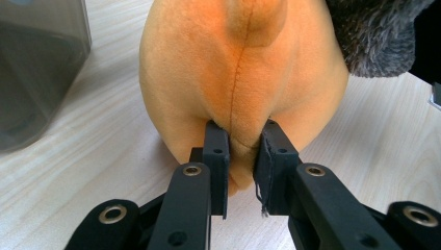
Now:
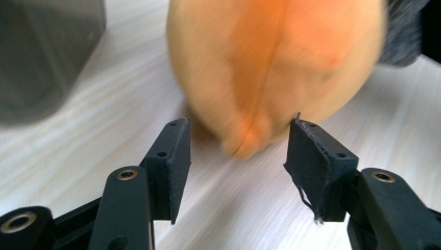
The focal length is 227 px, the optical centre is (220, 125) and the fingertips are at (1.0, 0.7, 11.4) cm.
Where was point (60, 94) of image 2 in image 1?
[43, 121]
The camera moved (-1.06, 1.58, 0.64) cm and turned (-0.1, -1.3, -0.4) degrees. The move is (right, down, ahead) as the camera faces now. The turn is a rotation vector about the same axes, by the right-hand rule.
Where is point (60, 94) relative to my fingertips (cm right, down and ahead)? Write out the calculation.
Match in image 1: (43, 121)
Lens distortion: small
With the camera's turn undone = (43, 121) rotated by (0.1, 1.3, 0.4) degrees = (51, 119)
Disparity in y = 119 − 94 = 25 px
Pixels from centre = 119 − 125 = -6 px
Depth = (focal length × move down − pixels from centre × move ahead) ÷ disparity = (227 × 1.58 − (-6) × 0.64) ÷ 25 = (358.66 − (-3.84)) ÷ 25 = 362.5 ÷ 25 = 14.5 cm
Right of the camera = (x − centre x) × depth ÷ focal length = (60 − 220) × 14.5 ÷ 227 = -10.2 cm
Down from the camera = (y − centre y) × depth ÷ focal length = (94 − 125) × 14.5 ÷ 227 = -2.0 cm
From the fingertips = (right, down, depth) − fingertips = (-10.2, -2.0, 14.5) − (1.0, 0.7, 11.4) = (-11.2, -2.7, 3.1) cm
Would closing now pinch that exact spot? no
